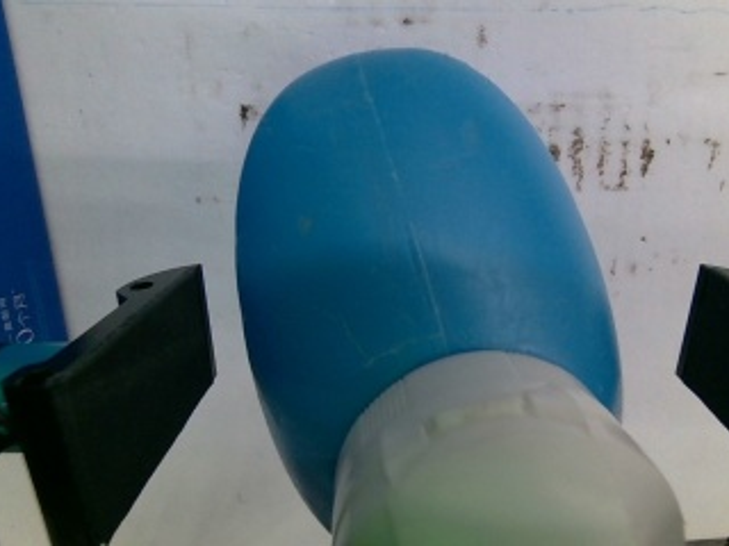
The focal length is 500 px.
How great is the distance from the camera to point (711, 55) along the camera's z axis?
0.207 meters

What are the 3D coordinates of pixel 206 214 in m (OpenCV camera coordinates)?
(-0.068, -0.025, 0.221)

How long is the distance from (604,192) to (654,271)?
0.052m

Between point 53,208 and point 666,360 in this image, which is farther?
point 666,360

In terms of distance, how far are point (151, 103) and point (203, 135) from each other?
0.91 inches

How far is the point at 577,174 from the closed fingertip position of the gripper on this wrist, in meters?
0.145

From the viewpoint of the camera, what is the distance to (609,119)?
0.214m

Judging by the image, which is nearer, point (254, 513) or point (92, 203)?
point (92, 203)

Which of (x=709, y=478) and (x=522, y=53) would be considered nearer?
(x=522, y=53)

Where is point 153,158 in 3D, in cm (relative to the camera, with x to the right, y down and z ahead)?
(-8.8, -4.8, 21.3)

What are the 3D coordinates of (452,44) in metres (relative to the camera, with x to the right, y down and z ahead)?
(0.037, -0.095, 0.203)

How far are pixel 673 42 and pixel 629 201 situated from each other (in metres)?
0.071

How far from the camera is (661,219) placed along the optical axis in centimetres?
22.9

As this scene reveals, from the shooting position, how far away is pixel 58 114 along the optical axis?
0.207 m

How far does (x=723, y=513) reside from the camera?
0.291 meters

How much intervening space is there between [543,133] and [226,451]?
0.220 m

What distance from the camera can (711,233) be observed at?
233 millimetres

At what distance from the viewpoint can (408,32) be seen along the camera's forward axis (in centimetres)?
20.1

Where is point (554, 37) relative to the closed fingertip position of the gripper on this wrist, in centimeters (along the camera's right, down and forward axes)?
(6.3, -10.8, 9.1)

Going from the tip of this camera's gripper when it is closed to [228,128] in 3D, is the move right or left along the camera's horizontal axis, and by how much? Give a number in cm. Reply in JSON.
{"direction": "left", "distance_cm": 7.4}

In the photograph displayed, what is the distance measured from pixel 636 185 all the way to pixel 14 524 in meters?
0.353

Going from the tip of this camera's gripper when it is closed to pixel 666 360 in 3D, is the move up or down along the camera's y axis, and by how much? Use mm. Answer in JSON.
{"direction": "down", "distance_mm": 40}

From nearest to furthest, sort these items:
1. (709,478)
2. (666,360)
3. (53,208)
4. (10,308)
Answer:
1. (10,308)
2. (53,208)
3. (666,360)
4. (709,478)

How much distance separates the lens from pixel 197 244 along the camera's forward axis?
8.86 inches

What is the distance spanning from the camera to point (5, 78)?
0.193 meters

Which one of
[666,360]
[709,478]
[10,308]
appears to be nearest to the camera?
[10,308]

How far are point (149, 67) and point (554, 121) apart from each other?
17.1 centimetres
